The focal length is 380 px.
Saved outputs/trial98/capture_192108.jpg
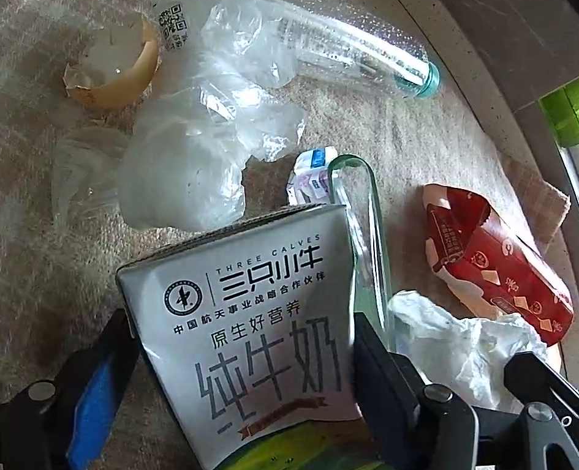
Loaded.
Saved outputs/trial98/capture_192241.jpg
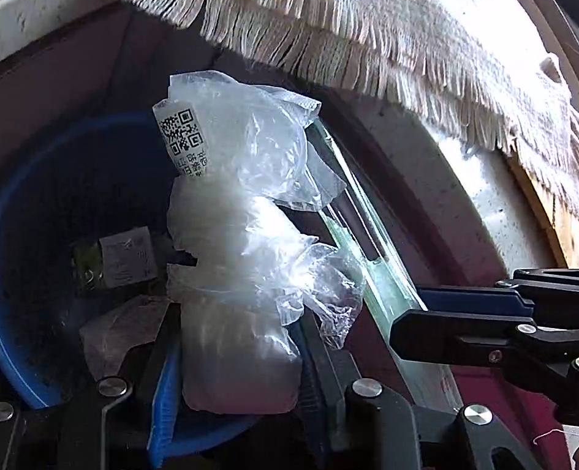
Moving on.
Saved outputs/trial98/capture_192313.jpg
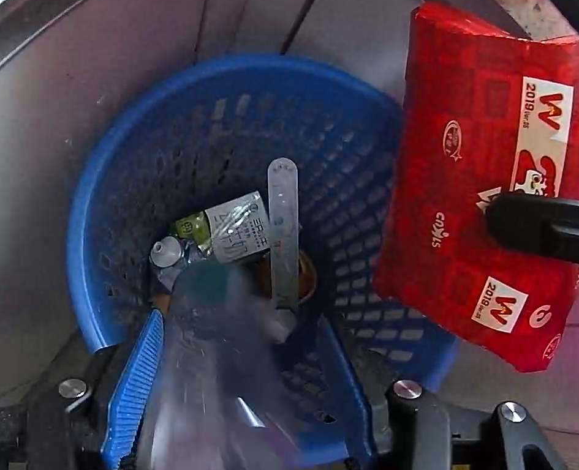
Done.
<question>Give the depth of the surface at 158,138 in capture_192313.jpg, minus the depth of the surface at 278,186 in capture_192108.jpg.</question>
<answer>4.4cm</answer>
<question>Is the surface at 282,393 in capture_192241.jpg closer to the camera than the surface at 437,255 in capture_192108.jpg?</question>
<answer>Yes</answer>
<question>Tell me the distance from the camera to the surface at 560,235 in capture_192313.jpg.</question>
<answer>Roughly 9.0cm</answer>
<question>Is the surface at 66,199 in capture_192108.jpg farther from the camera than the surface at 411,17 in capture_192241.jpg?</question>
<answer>No</answer>
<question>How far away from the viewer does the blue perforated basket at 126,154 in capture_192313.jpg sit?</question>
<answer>Roughly 20.4cm</answer>
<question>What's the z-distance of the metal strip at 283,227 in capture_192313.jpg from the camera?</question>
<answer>Roughly 37.6cm</answer>
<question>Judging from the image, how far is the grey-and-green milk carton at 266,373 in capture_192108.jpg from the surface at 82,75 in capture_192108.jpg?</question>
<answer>Roughly 12.1cm</answer>
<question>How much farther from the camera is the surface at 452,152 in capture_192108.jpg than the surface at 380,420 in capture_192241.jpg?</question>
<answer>25.8cm</answer>
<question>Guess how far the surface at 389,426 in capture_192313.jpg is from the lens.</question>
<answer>Roughly 7.5cm</answer>
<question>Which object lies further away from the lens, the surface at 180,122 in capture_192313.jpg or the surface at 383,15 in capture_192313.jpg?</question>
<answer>The surface at 180,122 in capture_192313.jpg</answer>
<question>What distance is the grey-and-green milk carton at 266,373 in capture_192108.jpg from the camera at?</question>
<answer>Roughly 10.0cm</answer>
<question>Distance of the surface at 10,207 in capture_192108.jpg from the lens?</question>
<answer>Roughly 11.0cm</answer>
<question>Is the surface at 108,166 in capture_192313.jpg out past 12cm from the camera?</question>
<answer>Yes</answer>
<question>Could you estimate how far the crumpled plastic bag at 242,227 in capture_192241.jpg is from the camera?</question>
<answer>Roughly 10.3cm</answer>
